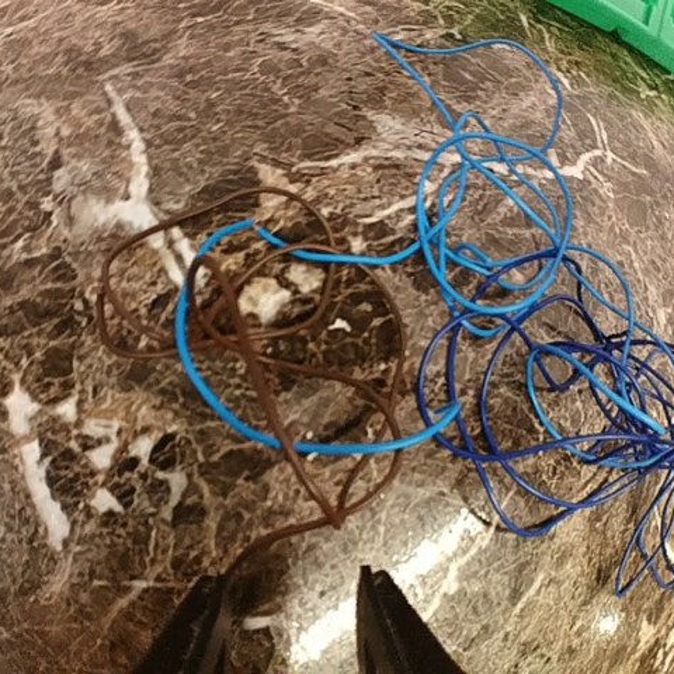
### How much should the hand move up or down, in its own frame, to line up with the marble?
up 1.5 centimetres

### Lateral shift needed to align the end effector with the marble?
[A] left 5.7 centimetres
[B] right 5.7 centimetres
A

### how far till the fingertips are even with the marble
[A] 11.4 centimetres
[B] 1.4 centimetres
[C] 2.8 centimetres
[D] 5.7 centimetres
B

